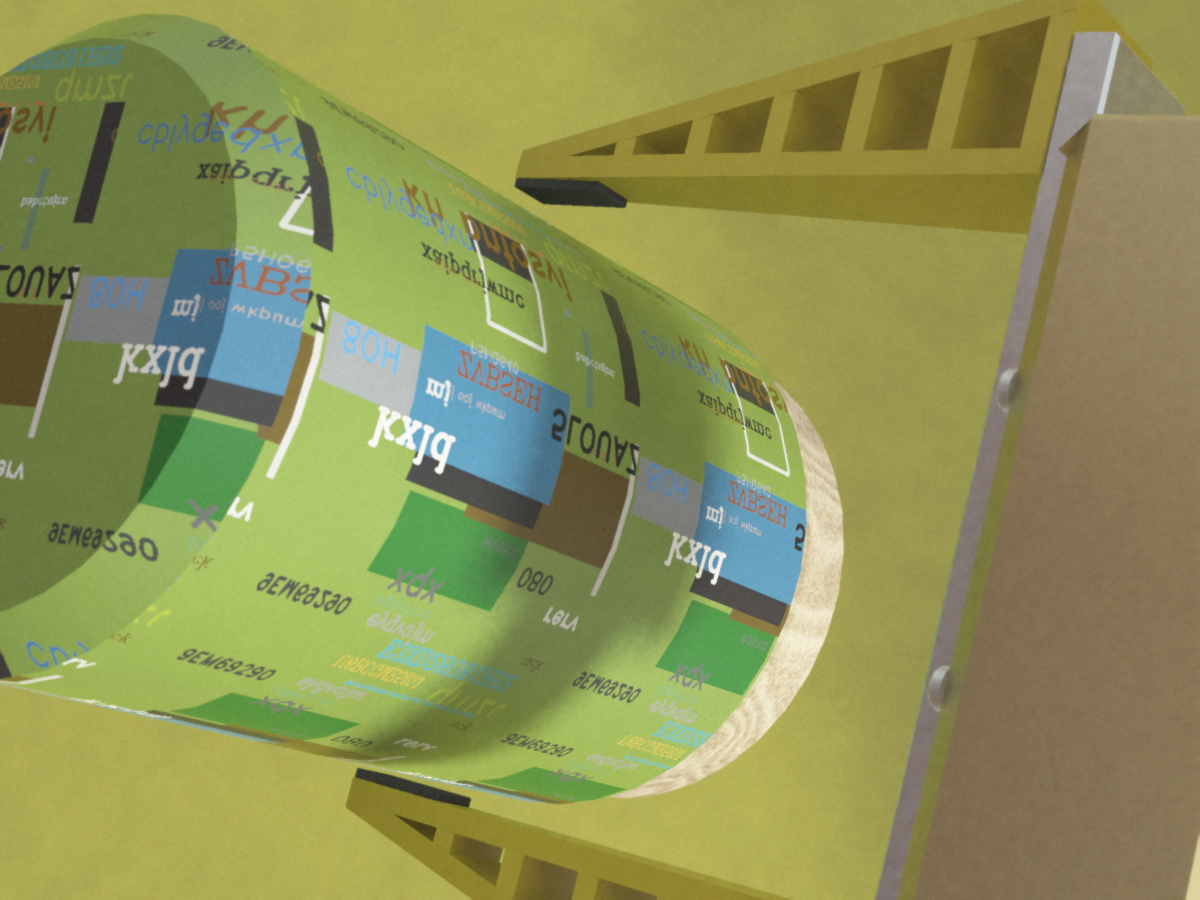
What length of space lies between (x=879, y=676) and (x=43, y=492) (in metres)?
1.274

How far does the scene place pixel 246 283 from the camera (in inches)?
9.05

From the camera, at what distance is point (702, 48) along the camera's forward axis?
5.340 ft

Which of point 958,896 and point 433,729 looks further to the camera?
point 433,729

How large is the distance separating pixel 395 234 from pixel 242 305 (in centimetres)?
2.5

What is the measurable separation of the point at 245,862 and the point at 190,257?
4.082ft

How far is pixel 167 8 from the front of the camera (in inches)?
64.08

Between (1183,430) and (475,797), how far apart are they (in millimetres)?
1263

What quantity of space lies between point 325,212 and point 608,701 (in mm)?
92

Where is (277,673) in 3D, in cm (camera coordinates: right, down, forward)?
(-4.0, 2.7, 25.4)

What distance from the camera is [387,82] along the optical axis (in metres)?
1.612

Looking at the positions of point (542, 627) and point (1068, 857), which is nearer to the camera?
point (1068, 857)

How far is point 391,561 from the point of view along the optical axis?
0.820ft

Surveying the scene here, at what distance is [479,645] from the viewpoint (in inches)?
10.62

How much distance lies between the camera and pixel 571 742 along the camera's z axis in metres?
0.300

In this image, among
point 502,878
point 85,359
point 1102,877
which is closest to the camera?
point 1102,877

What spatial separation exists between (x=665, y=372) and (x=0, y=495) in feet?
0.313

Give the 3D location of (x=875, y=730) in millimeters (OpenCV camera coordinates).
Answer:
(195, 199, 1463)

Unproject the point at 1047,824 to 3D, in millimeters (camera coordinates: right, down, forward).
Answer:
(45, 38, 208)

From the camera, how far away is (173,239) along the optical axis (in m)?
0.238

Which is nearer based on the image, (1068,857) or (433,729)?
(1068,857)

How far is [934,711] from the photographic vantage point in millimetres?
230

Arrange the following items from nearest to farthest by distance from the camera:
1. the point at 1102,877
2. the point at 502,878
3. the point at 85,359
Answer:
the point at 1102,877, the point at 85,359, the point at 502,878
